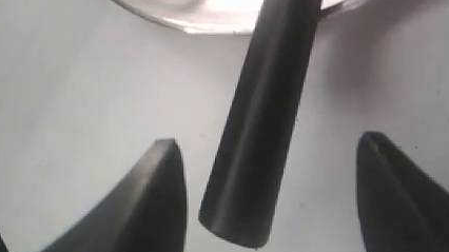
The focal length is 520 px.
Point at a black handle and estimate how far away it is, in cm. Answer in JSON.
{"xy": [242, 190], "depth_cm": 13.4}
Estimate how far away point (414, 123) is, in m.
0.16
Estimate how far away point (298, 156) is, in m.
0.18
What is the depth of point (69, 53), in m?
0.25
